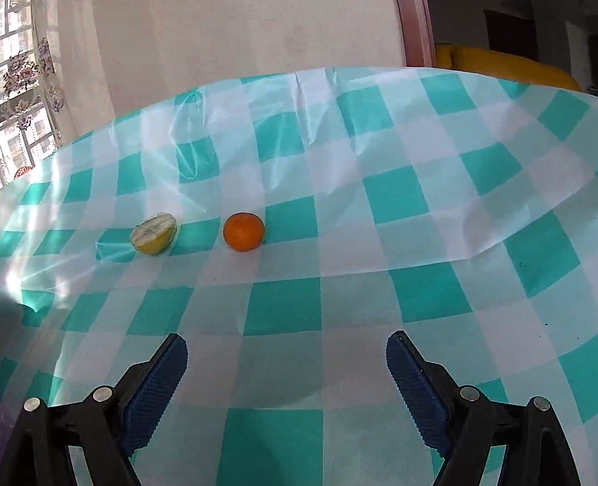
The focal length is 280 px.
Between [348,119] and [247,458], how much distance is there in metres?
0.335

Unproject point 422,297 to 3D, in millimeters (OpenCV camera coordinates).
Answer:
(94, 40, 195)

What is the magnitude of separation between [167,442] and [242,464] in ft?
0.170

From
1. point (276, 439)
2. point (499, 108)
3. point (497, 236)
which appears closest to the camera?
point (276, 439)

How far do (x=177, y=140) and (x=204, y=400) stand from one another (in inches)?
12.53

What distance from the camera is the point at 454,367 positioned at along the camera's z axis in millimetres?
143

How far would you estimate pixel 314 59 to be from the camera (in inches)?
23.94

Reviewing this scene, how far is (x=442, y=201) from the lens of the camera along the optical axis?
25.1 centimetres

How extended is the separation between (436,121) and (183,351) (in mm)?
328

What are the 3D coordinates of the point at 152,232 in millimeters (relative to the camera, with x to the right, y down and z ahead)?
(-169, -14, 294)

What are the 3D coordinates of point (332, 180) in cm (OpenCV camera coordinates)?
(3.8, -7.0, 30.6)

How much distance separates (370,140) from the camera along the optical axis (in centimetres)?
29.9

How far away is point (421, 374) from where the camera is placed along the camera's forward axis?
7.9cm

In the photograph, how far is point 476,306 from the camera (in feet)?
0.581

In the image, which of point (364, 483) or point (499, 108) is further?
point (499, 108)

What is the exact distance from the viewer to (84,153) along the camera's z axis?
0.348 meters

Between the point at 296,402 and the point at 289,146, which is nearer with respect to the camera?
the point at 296,402

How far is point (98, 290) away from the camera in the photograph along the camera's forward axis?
26.4 centimetres

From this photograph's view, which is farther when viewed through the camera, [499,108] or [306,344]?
[499,108]

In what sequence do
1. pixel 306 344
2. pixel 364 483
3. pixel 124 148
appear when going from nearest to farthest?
1. pixel 364 483
2. pixel 306 344
3. pixel 124 148

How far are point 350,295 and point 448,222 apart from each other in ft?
0.408

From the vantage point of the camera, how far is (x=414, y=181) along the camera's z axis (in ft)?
0.878

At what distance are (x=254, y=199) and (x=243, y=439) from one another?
0.260m
